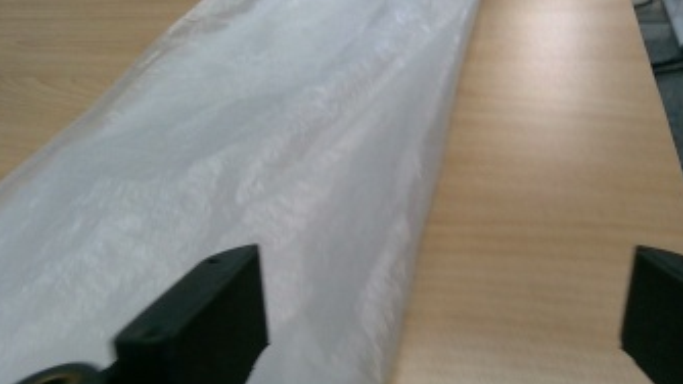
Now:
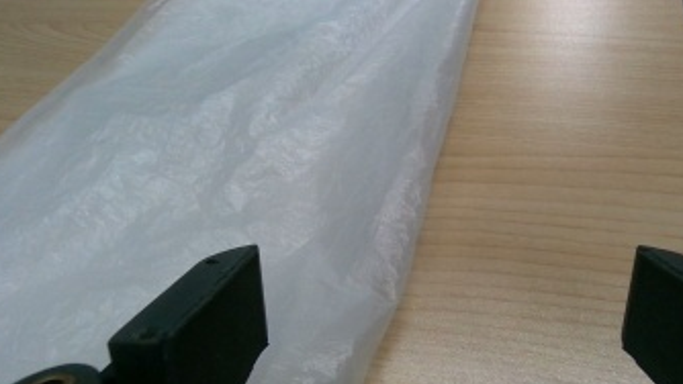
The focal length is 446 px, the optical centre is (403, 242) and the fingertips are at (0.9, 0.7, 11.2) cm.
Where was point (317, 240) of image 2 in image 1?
[303, 313]
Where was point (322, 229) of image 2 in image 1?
[308, 302]
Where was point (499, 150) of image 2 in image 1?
[482, 218]
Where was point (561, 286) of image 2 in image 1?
[543, 361]
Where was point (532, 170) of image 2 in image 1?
[514, 239]
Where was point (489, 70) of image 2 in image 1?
[472, 136]
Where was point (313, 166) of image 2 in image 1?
[300, 235]
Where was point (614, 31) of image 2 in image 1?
[587, 96]
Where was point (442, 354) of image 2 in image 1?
out of view
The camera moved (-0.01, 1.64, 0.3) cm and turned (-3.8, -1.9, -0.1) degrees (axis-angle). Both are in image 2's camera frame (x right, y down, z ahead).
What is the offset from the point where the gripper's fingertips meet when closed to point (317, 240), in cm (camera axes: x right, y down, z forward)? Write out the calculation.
Same point in image 1: (303, 313)
Lens distortion: small
Without the rotation = (303, 313) rotated by (3.8, 1.9, 0.1) degrees = (319, 282)
Disparity in y = 282 - 240 = 42 px
Pixels from centre = 282 - 242 = 40 px
Depth = (focal length · move down - pixels from centre · move ahead) / disparity = (446 · 1.64 - 40 · 0.3) / 42 = (731.44 - 12) / 42 = 719.44 / 42 = 17.1 cm
Right of the camera = (x - centre x) · depth / focal length = (317 - 403) · 17.1 / 446 = -3.3 cm
Down from the camera = (y - centre y) · depth / focal length = (240 - 242) · 17.1 / 446 = -0.1 cm
Offset = (right, down, depth) - fingertips = (-3.3, -0.1, 17.1) - (0.9, 0.7, 11.2) = (-4.2, -0.8, 5.9) cm
Between the fingers? no
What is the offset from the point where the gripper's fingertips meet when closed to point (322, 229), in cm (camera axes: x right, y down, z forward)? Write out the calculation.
Same point in image 1: (308, 302)
Lens distortion: small
Without the rotation = (308, 302) rotated by (3.8, 1.9, 0.1) degrees = (324, 272)
Disparity in y = 272 - 229 = 43 px
Pixels from centre = 272 - 242 = 30 px
Depth = (focal length · move down - pixels from centre · move ahead) / disparity = (446 · 1.64 - 30 · 0.3) / 43 = (731.44 - 9) / 43 = 722.44 / 43 = 16.8 cm
Right of the camera = (x - centre x) · depth / focal length = (322 - 403) · 16.8 / 446 = -3.1 cm
Down from the camera = (y - centre y) · depth / focal length = (229 - 242) · 16.8 / 446 = -0.5 cm
Offset = (right, down, depth) - fingertips = (-3.1, -0.5, 16.8) - (0.9, 0.7, 11.2) = (-4.0, -1.2, 5.6) cm
Between the fingers? no
